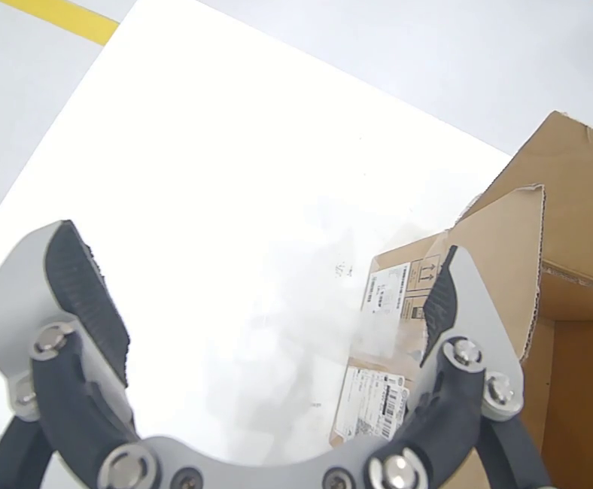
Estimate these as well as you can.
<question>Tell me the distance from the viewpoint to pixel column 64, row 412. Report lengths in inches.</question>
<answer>2.6</answer>
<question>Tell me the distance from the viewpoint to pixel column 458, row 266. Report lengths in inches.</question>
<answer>4.5</answer>
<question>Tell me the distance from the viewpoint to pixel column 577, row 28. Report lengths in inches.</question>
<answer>65.8</answer>
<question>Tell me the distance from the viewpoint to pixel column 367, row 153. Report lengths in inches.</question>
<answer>20.3</answer>
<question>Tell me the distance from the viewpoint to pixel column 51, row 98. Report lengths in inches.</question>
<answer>38.8</answer>
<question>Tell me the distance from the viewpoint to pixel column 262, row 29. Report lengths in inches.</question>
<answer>47.8</answer>
